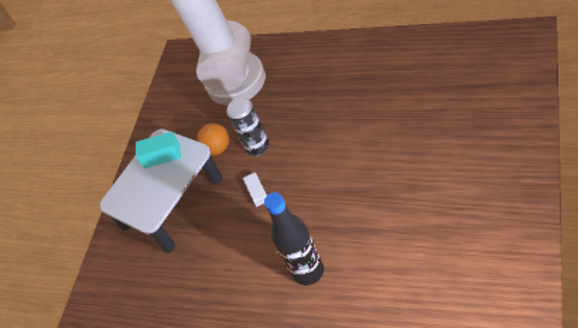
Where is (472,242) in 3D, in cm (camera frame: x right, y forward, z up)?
(30.2, 130.5, -13.0)

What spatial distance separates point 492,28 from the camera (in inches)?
61.67

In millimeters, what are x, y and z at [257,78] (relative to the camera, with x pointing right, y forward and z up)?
(-68, 1605, 187)

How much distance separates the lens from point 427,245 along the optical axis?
132.0 cm

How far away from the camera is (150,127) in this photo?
64.79 inches

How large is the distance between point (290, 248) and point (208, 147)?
32.3 cm

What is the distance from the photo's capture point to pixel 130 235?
1.48 m

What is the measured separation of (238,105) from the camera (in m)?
1.43

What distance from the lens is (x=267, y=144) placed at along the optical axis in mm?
1517

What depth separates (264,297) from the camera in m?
1.33

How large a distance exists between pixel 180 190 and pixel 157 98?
0.37 m

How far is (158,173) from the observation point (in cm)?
144.0

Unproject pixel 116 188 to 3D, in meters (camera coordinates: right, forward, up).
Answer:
(-0.345, 1.443, -0.052)

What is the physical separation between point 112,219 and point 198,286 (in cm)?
26.9

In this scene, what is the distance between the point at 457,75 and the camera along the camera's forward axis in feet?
4.98
